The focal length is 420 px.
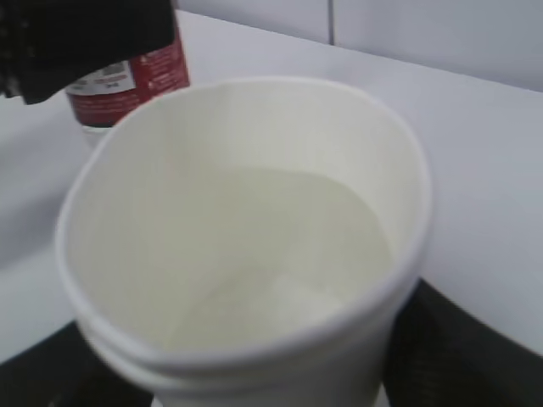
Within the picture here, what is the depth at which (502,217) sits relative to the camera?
0.758ft

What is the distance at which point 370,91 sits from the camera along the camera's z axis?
0.361 meters

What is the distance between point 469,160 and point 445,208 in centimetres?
4.8

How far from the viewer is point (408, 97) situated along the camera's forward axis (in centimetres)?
34.2

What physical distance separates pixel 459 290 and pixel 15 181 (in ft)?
1.157

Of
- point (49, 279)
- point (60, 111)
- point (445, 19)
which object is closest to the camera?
point (49, 279)

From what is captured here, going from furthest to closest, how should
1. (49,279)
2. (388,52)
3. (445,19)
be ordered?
(388,52) > (445,19) > (49,279)

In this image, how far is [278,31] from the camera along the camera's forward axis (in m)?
0.510

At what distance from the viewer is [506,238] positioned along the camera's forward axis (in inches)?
8.68

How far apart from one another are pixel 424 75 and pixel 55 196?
1.054 feet

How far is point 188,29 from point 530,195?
1.622 ft

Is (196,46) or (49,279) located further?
(196,46)

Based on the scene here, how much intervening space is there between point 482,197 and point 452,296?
2.92 inches

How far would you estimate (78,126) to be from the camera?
415 millimetres

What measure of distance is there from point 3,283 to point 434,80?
354 mm

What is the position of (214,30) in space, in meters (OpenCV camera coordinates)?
(-0.080, -0.213, 0.563)

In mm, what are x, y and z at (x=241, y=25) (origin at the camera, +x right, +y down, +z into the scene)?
(-43, -216, 557)

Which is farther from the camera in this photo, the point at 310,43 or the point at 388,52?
the point at 310,43

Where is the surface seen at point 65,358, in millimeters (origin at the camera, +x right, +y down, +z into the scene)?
(-34, 28, 69)

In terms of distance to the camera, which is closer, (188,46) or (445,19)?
(445,19)

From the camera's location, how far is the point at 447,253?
221 mm

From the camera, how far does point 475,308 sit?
0.194 m

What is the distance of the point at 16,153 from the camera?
15.68 inches
